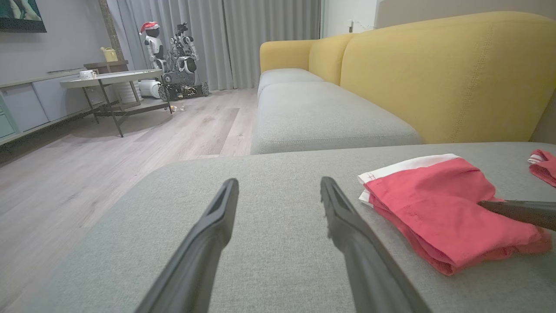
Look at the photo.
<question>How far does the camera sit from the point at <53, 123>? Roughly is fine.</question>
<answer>1.7 meters.</answer>
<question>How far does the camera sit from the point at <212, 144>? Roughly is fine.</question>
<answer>1.5 meters.</answer>
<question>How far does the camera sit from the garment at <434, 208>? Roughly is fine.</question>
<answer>0.2 meters.</answer>
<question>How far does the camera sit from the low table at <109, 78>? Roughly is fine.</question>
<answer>1.6 meters.</answer>
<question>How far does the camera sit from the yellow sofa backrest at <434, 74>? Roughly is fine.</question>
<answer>0.7 meters.</answer>
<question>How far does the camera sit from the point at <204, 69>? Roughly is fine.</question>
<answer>3.5 meters.</answer>
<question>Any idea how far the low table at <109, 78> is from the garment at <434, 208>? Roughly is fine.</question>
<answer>2.1 meters.</answer>
